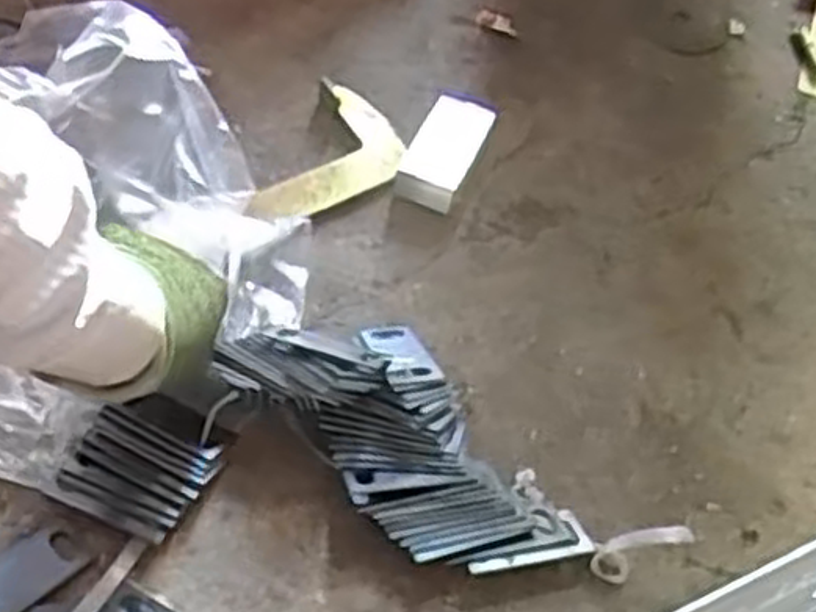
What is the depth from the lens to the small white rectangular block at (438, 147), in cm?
88.3
